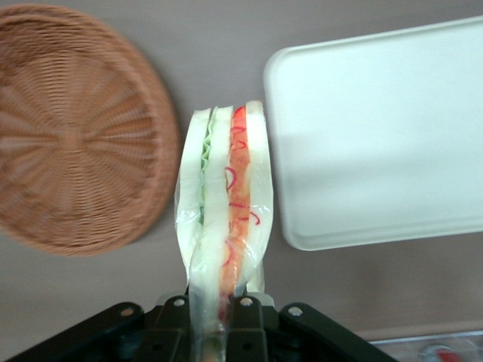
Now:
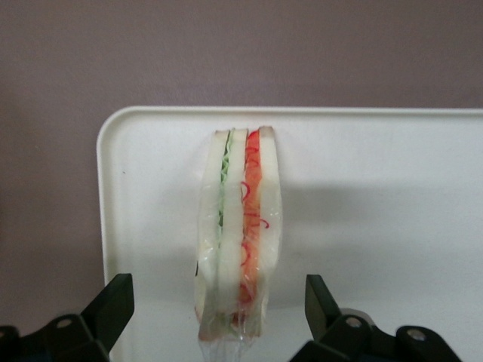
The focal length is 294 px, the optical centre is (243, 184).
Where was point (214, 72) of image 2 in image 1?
[336, 16]
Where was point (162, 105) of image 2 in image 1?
[302, 44]
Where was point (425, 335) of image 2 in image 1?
on the gripper
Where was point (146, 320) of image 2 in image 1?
[303, 193]
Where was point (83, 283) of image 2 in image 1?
hidden
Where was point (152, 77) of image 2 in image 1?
[294, 26]
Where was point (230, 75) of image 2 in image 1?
[347, 16]
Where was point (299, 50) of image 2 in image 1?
out of view
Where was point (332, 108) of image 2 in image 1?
[418, 27]
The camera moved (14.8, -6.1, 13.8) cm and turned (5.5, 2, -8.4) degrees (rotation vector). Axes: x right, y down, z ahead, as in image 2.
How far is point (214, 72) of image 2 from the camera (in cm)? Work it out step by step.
Same point in image 1: (336, 16)
Lens distortion: small
With the camera's turn undone = (336, 16) rotated by (-5.5, -2, 8.4) degrees = (341, 67)
Parallax in x = 341 - 214 = 127 px
Pixels from centre = 341 - 243 = 98 px
Depth = (focal length · move right - pixels from centre · move ahead) / parallax = (294 · 14.8 - 98 · 13.8) / 127 = (4351.2 - 1352.4) / 127 = 2998.8 / 127 = 23.6 cm
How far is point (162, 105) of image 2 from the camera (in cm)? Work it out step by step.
Same point in image 1: (302, 44)
Lens distortion: small
With the camera's turn undone = (302, 44) rotated by (-5.5, -2, 8.4) degrees = (306, 87)
Parallax in x = 306 - 162 = 144 px
Pixels from centre = 306 - 243 = 63 px
Depth = (focal length · move right - pixels from centre · move ahead) / parallax = (294 · 14.8 - 63 · 13.8) / 144 = (4351.2 - 869.4) / 144 = 3481.8 / 144 = 24.2 cm
